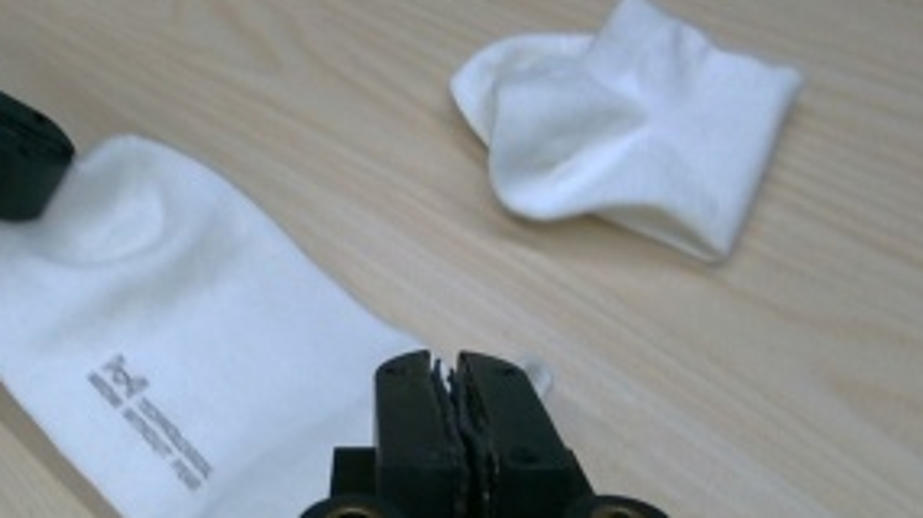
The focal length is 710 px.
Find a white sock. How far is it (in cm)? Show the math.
Pixel: (179, 348)
Opposite edges: (63, 449), (296, 253)
Size in the image = sqrt((296 - 63)^2 + (449 - 253)^2) = 304 px
Actual size ≈ 7.8 cm
Depth = focal length * actual size / size in the image = 710 * 7.8 / 304 = 18.2 cm
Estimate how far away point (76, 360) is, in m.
0.179
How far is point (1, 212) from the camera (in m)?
0.178
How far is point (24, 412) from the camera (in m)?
0.181
